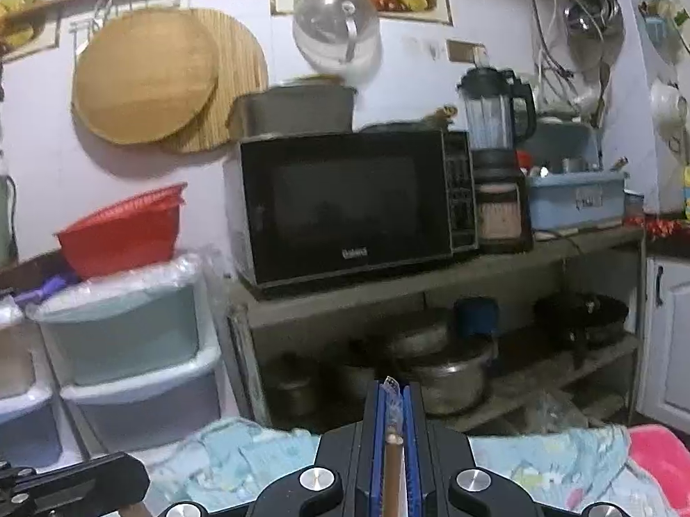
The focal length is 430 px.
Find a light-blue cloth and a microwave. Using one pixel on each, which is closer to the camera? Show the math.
Light-blue cloth: pixel (220, 469), depth ≈ 54.2 cm
Microwave: pixel (321, 208), depth ≈ 73.3 cm
Compare the depths: 54.2 < 73.3
Answer: light-blue cloth
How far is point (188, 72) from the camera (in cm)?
85.7
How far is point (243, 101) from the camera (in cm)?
68.2
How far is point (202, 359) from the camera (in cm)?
72.2
